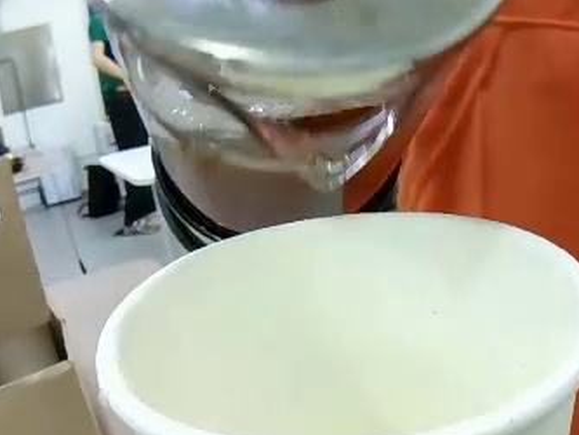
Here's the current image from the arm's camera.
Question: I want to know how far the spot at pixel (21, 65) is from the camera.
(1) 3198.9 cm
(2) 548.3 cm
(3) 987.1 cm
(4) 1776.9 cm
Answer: 2

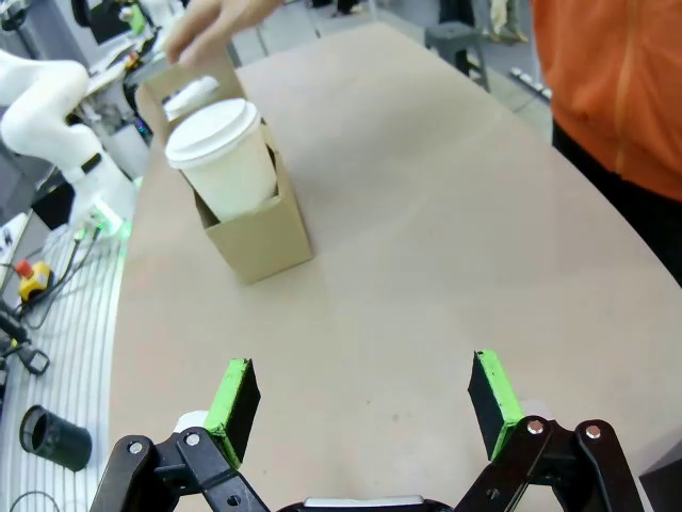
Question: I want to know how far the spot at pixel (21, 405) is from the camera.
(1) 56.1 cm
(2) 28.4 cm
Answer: 1

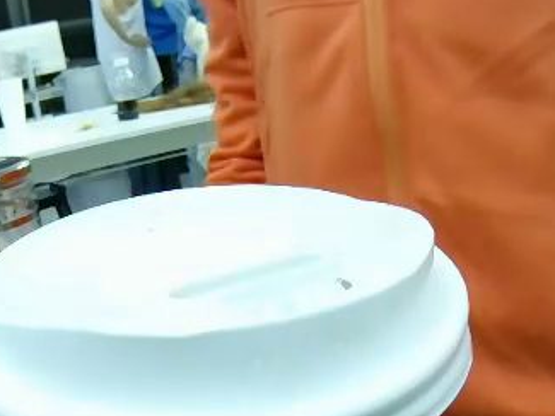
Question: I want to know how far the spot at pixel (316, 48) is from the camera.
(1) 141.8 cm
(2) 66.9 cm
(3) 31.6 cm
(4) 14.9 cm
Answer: 3

